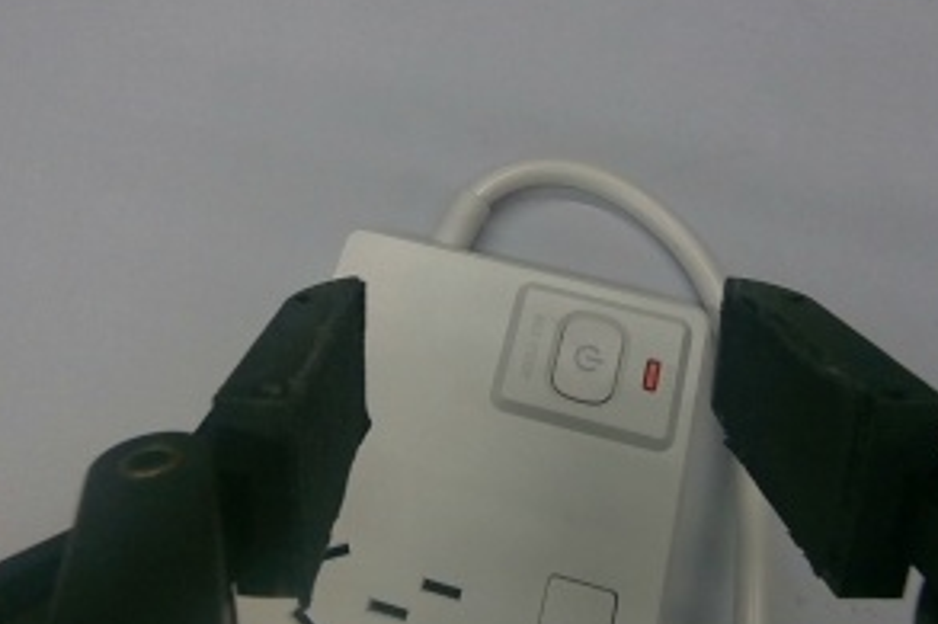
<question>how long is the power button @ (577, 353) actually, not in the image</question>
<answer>1.9 cm</answer>
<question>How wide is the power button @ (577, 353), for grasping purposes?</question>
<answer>1.3 cm</answer>
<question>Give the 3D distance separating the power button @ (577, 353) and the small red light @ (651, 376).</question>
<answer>1.6 cm</answer>
